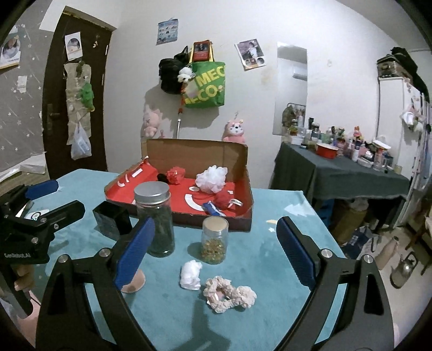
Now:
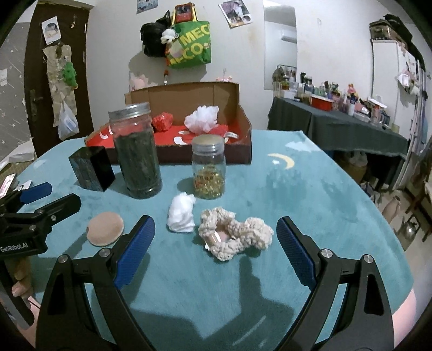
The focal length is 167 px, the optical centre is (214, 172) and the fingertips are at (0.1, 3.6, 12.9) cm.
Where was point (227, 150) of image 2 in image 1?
[231, 221]
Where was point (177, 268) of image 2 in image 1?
[186, 314]
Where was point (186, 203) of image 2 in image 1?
[195, 269]
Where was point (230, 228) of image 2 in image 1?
[226, 291]
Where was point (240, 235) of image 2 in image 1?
[232, 297]
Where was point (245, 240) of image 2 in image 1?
[235, 301]
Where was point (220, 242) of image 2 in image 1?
[218, 300]
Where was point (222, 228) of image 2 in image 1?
[220, 290]
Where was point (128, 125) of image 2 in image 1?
[152, 208]
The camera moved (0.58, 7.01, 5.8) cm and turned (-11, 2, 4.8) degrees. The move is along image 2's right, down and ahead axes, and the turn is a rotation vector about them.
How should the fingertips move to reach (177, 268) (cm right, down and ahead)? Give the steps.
Match in image 1: (186, 314)
Lens distortion: large, but it has little effect on this depth
Without the rotation = (186, 314) rotated by (11, -2, -4.8) degrees = (193, 268)
Parallax in x = 193 - 177 = 16 px
Pixels from centre = 193 - 214 = -21 px
Depth = (focal length × move right - pixels from centre × move ahead) / parallax = (167 × 0.58 - (-21) × 5.8) / 16 = (96.86 - (-121.8)) / 16 = 218.66 / 16 = 13.7 cm
Right of the camera ≈ -3.5 cm
Down from the camera ≈ 9.2 cm
Offset = (right, down, depth) - fingertips = (-3.5, 9.2, 13.7) - (0.1, 3.6, 12.9) = (-3.6, 5.6, 0.8) cm
Between the fingers? no
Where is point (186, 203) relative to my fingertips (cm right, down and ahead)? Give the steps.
Match in image 1: (195, 269)
Lens distortion: too large to triangulate
Estimated depth ≈ 19.0 cm
Right of the camera = (x - centre x) × depth / focal length = (186 - 214) × 19.0 / 167 = -3.2 cm
Down from the camera = (y - centre y) × depth / focal length = (203 - 172) × 19.0 / 167 = 3.5 cm
Offset = (right, down, depth) - fingertips = (-3.2, 3.5, 19.0) - (0.1, 3.6, 12.9) = (-3.3, -0.1, 6.1) cm
Between the fingers? no
